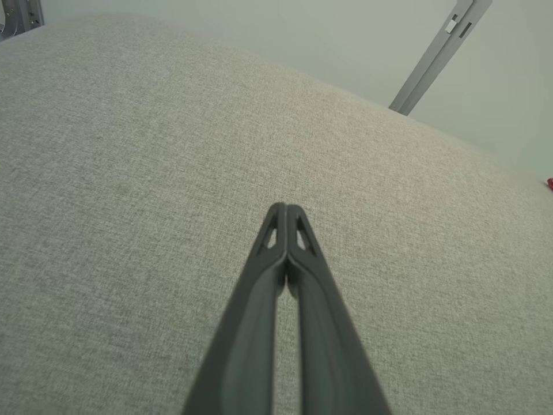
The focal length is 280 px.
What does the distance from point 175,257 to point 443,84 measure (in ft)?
2.53

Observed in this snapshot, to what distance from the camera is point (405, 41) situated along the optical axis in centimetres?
62.0

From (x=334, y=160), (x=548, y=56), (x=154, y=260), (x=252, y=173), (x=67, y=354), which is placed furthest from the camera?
(x=548, y=56)

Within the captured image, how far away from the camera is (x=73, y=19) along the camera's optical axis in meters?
0.31

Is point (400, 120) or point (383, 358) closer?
point (383, 358)

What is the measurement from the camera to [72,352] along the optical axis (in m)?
0.13

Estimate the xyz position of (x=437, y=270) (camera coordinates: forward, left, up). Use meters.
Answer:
(0.222, -0.127, -0.050)

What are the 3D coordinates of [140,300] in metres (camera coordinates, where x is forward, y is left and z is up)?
(0.150, 0.072, -0.049)

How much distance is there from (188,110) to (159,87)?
40 mm

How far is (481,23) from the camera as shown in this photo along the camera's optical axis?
1.891 feet

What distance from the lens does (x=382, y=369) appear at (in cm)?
16.7

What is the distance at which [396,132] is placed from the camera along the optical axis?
358mm

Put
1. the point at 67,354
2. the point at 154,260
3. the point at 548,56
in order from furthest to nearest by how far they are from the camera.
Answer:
the point at 548,56 → the point at 154,260 → the point at 67,354

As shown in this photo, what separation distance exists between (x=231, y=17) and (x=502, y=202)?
64.0 cm

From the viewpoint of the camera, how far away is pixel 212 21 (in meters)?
0.63

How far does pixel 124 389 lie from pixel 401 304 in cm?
17.0

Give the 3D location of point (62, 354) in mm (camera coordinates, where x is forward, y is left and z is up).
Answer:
(129, 99, -68)

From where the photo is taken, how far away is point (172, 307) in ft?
0.50

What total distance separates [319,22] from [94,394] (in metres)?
0.72

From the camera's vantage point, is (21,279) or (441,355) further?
(441,355)

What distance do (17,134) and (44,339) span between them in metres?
0.14

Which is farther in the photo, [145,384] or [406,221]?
[406,221]

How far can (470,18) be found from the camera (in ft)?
1.88
